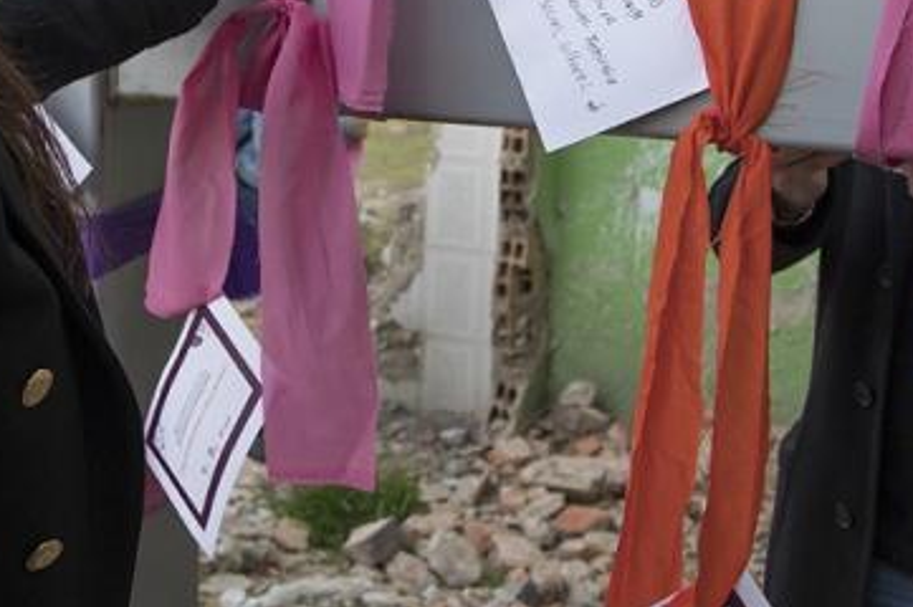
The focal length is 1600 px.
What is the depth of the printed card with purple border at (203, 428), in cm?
153.8
